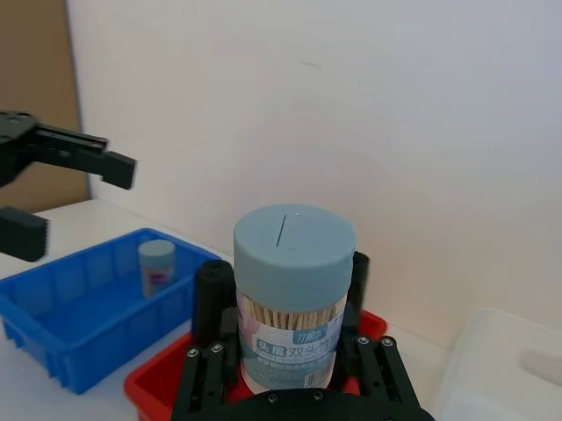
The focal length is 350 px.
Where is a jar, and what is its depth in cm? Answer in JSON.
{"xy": [293, 249], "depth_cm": 11.8}
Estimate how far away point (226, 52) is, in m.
0.539
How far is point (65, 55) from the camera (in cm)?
73.5
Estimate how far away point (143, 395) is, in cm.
29.0
